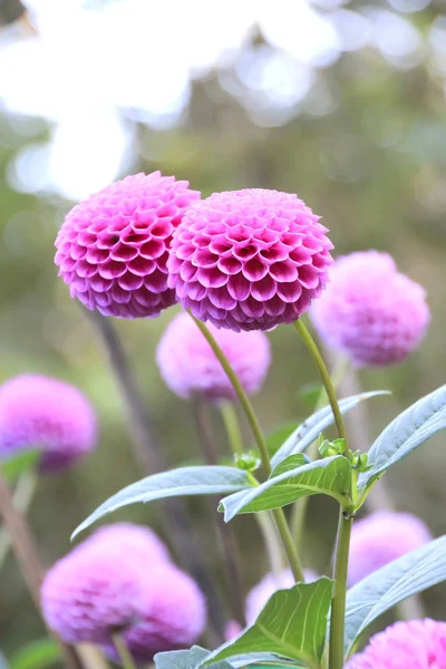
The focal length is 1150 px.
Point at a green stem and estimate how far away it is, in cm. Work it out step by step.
Pixel: (260, 443)
Edges: (191, 313), (302, 579)
Apparent size = sqrt((302 - 191)**2 + (579 - 313)**2) = 288 px
Physical size ~ 9.8 cm
Depth = focal length * physical size / apparent size = 1150 * 9.8 / 288 = 39.1 cm
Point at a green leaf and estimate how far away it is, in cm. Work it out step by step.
Pixel: (172, 487)
Edges: (74, 532), (245, 472)
Apparent size = sqrt((245 - 74)**2 + (532 - 472)**2) = 181 px
Physical size ~ 6.3 cm
Depth = focal length * physical size / apparent size = 1150 * 6.3 / 181 = 40.0 cm
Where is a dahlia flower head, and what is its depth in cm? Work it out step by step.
Pixel: (249, 259)
Edges: (168, 269), (332, 246)
Apparent size = sqrt((332 - 168)**2 + (269 - 246)**2) = 166 px
Physical size ~ 5.4 cm
Depth = focal length * physical size / apparent size = 1150 * 5.4 / 166 = 37.4 cm
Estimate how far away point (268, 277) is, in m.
0.37
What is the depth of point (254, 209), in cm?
38.2
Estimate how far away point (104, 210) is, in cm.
39.9
